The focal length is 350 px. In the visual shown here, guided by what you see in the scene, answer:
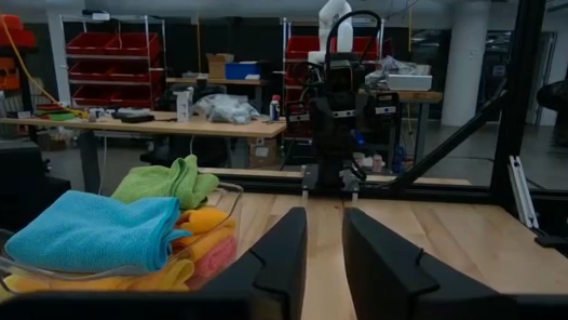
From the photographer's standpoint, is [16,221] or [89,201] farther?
[16,221]

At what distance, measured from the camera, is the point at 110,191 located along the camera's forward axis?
2695 mm

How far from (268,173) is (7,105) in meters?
2.411

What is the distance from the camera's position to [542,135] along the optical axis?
5.136 metres

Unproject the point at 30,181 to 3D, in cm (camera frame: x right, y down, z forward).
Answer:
(-142.4, 12.0, 201.0)

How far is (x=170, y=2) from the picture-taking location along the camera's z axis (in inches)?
184.01

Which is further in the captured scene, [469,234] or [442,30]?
[442,30]

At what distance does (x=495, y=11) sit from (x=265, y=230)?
17.093ft

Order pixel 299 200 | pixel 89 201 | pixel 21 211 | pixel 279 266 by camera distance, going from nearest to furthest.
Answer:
pixel 279 266, pixel 89 201, pixel 299 200, pixel 21 211

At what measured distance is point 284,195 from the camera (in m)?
0.765

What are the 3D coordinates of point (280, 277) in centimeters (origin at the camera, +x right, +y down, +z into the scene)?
(-0.1, 2.1, 6.3)

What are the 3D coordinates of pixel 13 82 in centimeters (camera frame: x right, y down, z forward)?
(-183.2, -52.3, 243.7)

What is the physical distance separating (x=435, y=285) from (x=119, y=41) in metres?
4.763

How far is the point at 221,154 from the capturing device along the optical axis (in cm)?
263.3

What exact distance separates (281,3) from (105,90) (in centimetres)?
242.0

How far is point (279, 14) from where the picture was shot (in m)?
4.617

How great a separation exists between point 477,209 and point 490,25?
4868 millimetres

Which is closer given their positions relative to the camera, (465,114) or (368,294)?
(368,294)

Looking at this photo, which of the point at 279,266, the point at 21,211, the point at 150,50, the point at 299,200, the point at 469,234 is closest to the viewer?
the point at 279,266

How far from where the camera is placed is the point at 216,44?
4.507m

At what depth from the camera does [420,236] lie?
22.49 inches

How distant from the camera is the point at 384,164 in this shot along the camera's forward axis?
3.115 meters

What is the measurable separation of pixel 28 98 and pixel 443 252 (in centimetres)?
290.7
